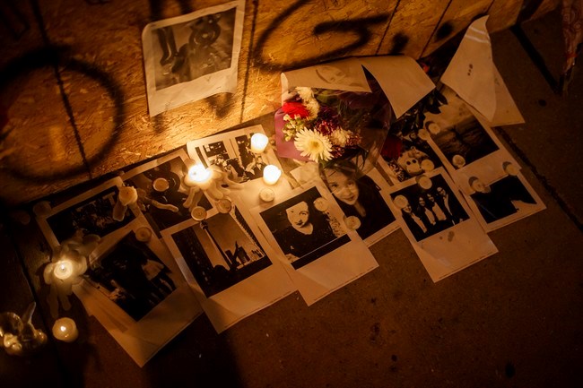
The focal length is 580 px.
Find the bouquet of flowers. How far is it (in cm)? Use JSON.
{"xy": [336, 124], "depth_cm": 142.7}
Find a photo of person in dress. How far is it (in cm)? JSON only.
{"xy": [132, 277], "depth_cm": 131.3}
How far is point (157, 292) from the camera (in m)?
1.31
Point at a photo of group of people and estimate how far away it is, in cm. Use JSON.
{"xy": [233, 154], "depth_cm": 148.1}
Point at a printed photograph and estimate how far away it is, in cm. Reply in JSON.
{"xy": [221, 251], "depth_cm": 137.4}
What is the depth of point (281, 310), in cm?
135.4
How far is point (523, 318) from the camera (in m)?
1.44
